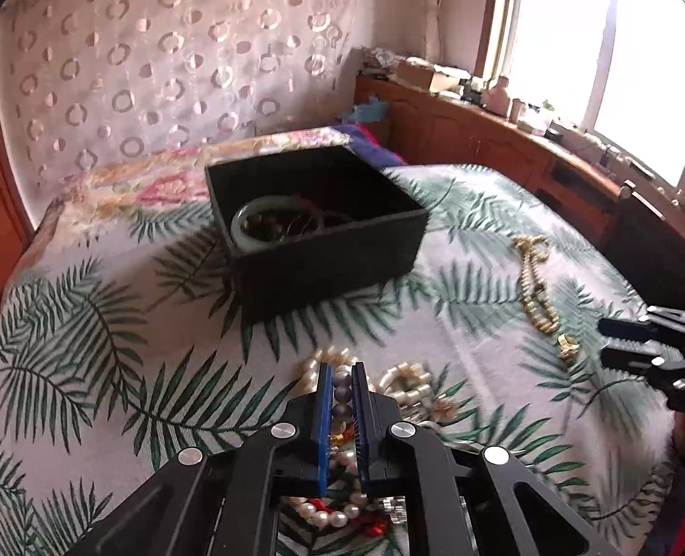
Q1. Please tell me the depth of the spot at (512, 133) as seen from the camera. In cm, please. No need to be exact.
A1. Depth: 111 centimetres.

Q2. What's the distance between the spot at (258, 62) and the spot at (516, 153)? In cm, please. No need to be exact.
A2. Roughly 160 centimetres.

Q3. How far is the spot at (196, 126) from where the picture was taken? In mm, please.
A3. I'd estimate 1606 millimetres.

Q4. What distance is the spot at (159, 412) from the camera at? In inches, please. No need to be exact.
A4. Its depth is about 5 inches.

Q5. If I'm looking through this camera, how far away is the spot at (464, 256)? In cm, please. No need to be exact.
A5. Estimated at 25 centimetres.

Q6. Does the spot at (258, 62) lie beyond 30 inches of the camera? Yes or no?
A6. Yes.

